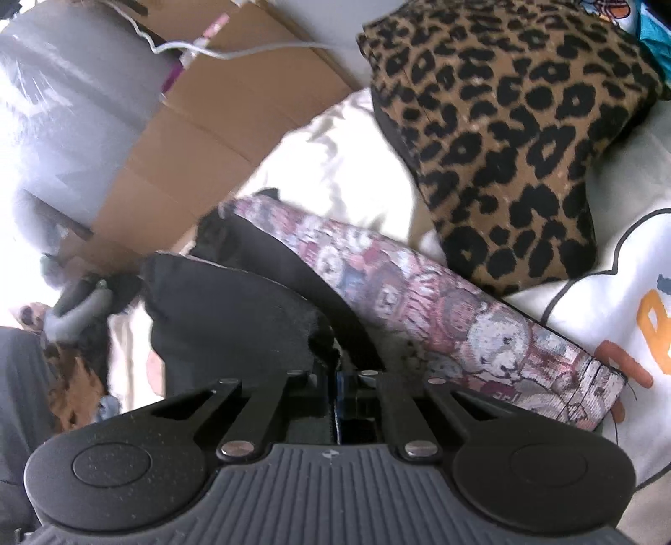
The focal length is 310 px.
> From the camera's point of view, how much farther is the cardboard box near column 218, row 117 than the spot at column 347, row 148 in cm? Tell me briefly.
Roughly 10.9cm.
> Between the spot at column 402, row 53 and the leopard-print cloth near column 503, row 138, which is further from where the shot was taken? Answer in a sentence.
The spot at column 402, row 53 sits farther back.
> From this vantage point, how far off is the bear-patterned woven cloth near column 461, row 327 in cm? Tell me briefly.
14.5cm.
> Say which is more distant from the camera: the spot at column 531, row 333 or the spot at column 273, row 274. Answer in a sentence.
The spot at column 273, row 274 is further away.
> Report the depth difference of the spot at column 154, row 375 with respect to the spot at column 477, row 213. Report lengths in cm. Answer in a sentence.
The spot at column 154, row 375 is farther by 28.0cm.
> How much distance separates the camera from the spot at column 437, row 244 in cm? Tell me briefly.
Close to 19.6cm.
